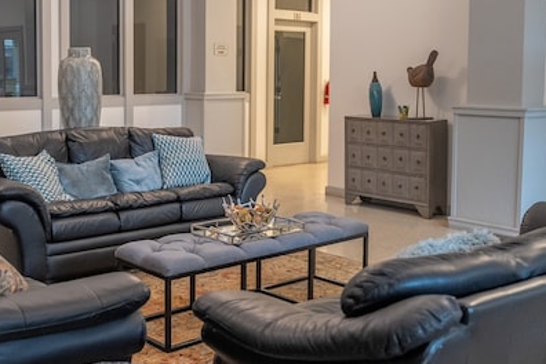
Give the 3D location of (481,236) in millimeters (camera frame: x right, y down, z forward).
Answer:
(669, 176, 2659)

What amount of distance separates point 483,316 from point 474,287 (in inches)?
4.9

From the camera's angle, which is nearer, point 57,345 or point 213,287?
point 57,345

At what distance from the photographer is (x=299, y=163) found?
1130cm

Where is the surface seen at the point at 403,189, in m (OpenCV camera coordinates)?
(1.22, 0.07, 7.76)

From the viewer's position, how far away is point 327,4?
11.3 metres

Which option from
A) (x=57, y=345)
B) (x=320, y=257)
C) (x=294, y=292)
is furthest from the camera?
(x=320, y=257)

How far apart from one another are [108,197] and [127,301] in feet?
8.77

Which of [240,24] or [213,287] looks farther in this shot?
[240,24]

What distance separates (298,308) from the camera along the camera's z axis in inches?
98.0

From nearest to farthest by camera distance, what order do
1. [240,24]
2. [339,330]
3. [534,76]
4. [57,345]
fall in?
[339,330]
[57,345]
[534,76]
[240,24]

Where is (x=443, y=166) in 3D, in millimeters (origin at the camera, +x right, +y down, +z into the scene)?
(1576, -146, 7674)

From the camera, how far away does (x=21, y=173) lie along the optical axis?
16.4ft

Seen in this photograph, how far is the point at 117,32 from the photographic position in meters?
8.75

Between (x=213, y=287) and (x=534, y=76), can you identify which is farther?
(x=534, y=76)

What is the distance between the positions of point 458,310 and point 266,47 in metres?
9.00

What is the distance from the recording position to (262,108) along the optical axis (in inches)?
422

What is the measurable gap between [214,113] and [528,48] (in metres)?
3.76

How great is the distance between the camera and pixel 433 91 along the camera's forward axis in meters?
7.80

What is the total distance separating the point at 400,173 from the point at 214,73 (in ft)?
8.66

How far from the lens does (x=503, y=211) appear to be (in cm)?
679

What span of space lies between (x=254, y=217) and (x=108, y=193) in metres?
1.41

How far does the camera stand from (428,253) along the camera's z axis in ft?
8.47
